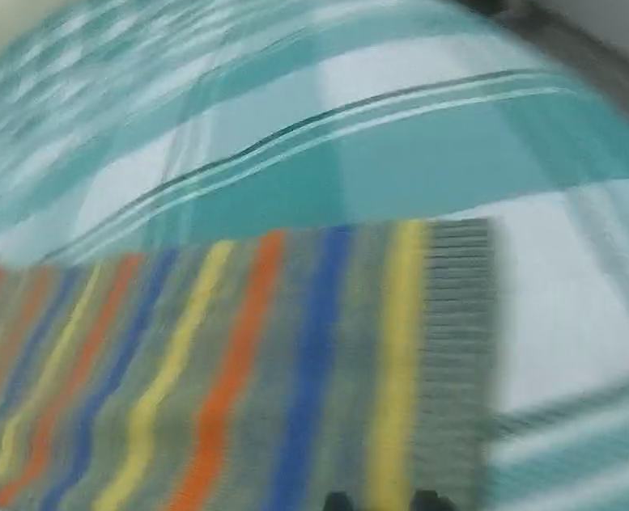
[request] the depth at pixel <57, 301>?
[a] 5.3 centimetres [b] 24.4 centimetres [c] 11.3 centimetres [d] 52.6 centimetres
[reply] [b]
[request] How much distance separates the camera from pixel <453, 301>?
[a] 51.5 centimetres [b] 97.9 centimetres [c] 27.0 centimetres [d] 14.2 centimetres
[reply] [d]
[request] Checking: how far is pixel <116, 415> from my camera right now?
[a] 30.0 centimetres [b] 55.3 centimetres [c] 8.8 centimetres [d] 16.2 centimetres
[reply] [d]
[request] So how far away from us is pixel <313, 183> in this picture?
[a] 4.9 centimetres [b] 10.2 centimetres [c] 21.3 centimetres
[reply] [c]
